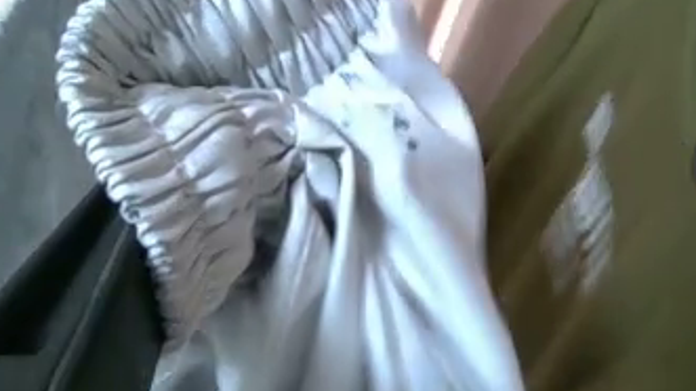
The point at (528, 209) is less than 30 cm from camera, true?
no
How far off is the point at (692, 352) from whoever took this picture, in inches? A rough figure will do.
I'd estimate 13 in.
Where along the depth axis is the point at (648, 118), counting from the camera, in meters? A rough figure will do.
I'd estimate 0.43 m.
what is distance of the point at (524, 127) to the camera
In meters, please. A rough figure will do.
It's roughly 0.62 m from the lens.
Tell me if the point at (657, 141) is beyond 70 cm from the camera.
no
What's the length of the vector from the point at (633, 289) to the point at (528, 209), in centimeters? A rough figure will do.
About 20 cm apart.
